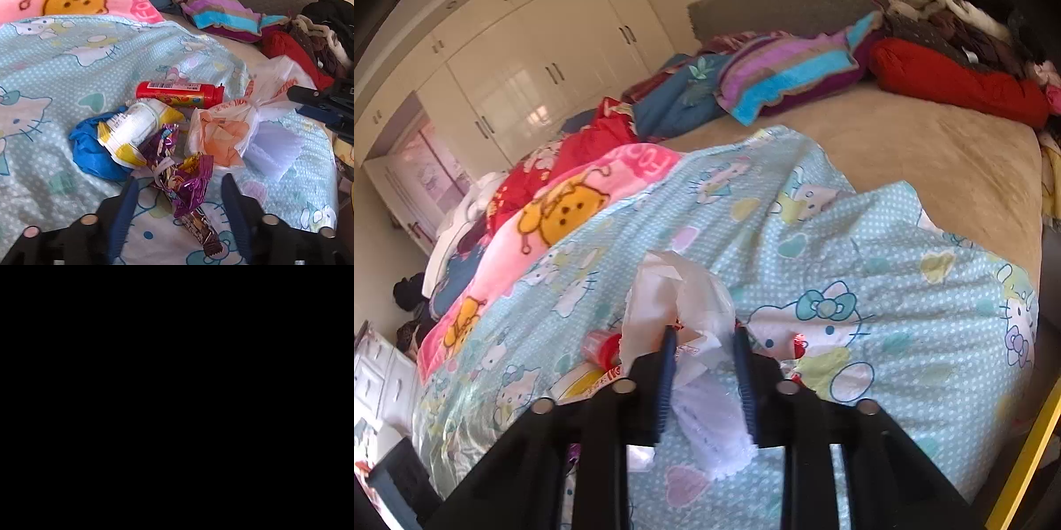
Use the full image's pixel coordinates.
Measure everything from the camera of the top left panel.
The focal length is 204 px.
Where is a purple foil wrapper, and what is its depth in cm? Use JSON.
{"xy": [180, 183], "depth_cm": 12.5}
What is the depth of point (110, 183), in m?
0.146
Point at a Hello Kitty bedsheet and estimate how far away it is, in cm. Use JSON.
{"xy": [12, 94], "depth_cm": 15.7}
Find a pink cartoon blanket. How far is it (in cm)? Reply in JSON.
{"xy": [52, 1], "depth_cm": 28.7}
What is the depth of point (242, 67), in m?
0.410
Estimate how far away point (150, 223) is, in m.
0.134
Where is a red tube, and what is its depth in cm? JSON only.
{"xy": [179, 93], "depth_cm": 20.3}
